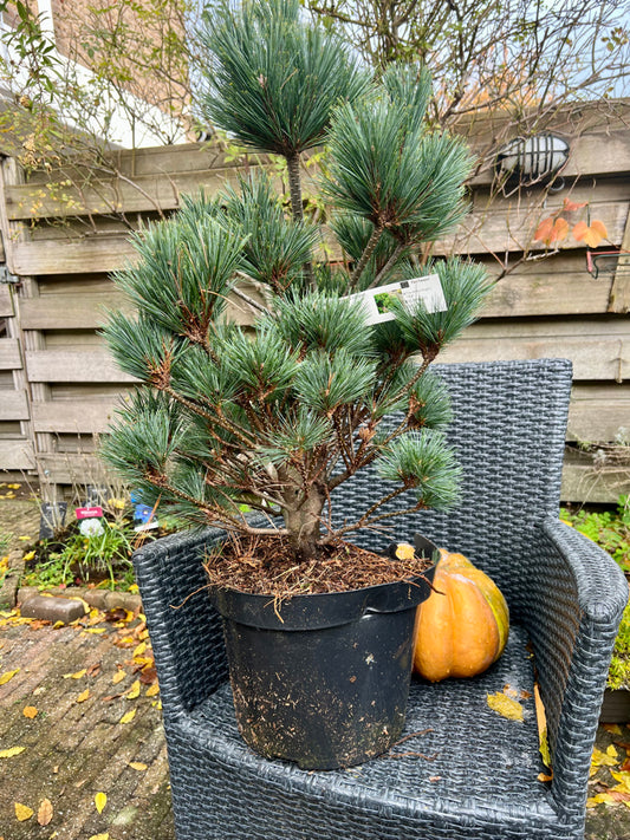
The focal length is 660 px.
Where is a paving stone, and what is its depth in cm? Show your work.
Position in the image: (52, 609)
Opposite edges: (21, 606), (84, 611)
Span in pixels = √((84 - 21)² + (611 - 606)²) = 63 px
True span ≈ 19.2 cm
Distance = focal length × true span / span in pixels = 660 × 19.2 / 63 = 201.1 cm
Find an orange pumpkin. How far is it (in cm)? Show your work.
Position in the image: (460, 622)
Opposite edges: (449, 676), (471, 562)
Span in pixels = √((471 - 449)² + (676 - 562)²) = 116 px
True span ≈ 18.6 cm
Distance = focal length × true span / span in pixels = 660 × 18.6 / 116 = 105.8 cm
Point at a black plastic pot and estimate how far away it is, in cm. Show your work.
Position in the image: (322, 671)
Opposite edges: (234, 704), (411, 636)
Span in pixels = √((411 - 234)² + (704 - 636)²) = 190 px
True span ≈ 24.6 cm
Distance = focal length × true span / span in pixels = 660 × 24.6 / 190 = 85.5 cm
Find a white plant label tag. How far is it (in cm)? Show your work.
Position in the image: (404, 294)
Opposite edges: (348, 299), (442, 291)
Span in pixels = √((442 - 348)² + (299 - 291)²) = 94 px
True span ≈ 11.9 cm
Distance = focal length × true span / span in pixels = 660 × 11.9 / 94 = 83.6 cm
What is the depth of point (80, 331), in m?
2.760
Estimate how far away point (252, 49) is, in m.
0.756
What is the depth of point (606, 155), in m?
1.963
